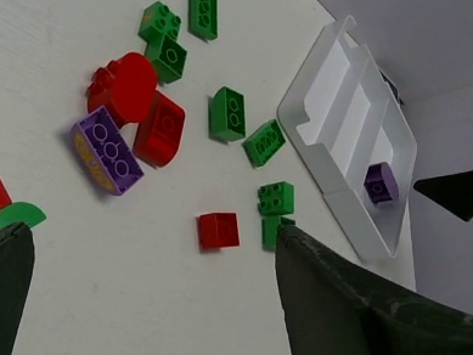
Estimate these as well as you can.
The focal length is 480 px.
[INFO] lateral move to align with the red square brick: Right 5 centimetres
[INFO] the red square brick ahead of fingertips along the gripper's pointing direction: 16 centimetres
